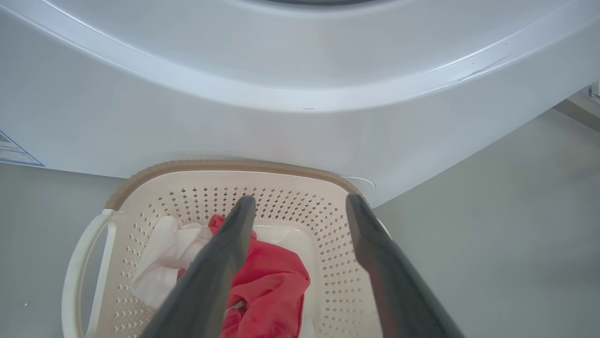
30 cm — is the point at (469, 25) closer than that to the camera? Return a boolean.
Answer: True
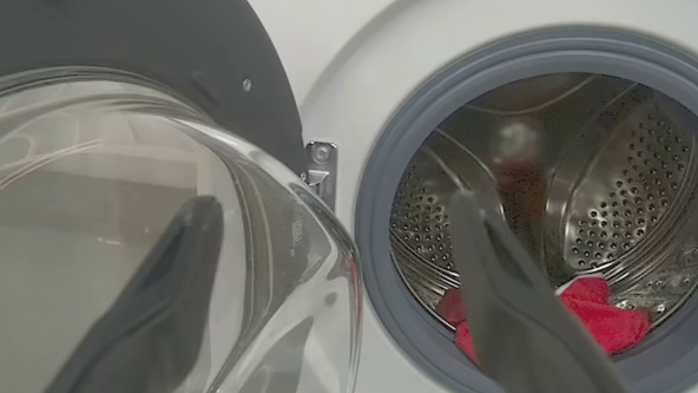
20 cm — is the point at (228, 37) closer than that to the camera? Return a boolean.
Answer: False
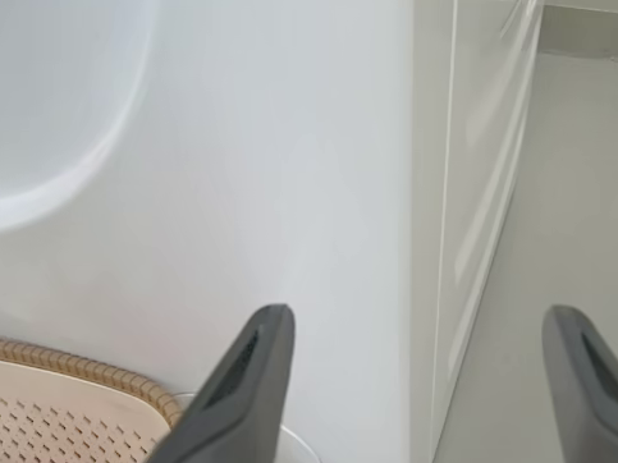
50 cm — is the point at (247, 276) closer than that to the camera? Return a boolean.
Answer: True
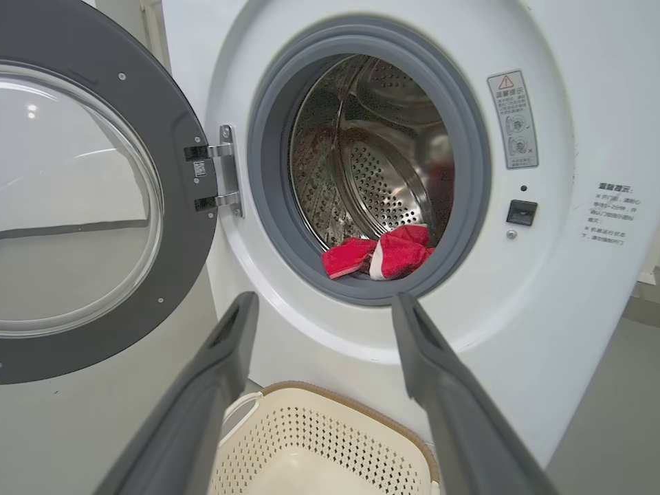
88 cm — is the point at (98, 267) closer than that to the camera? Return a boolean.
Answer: True
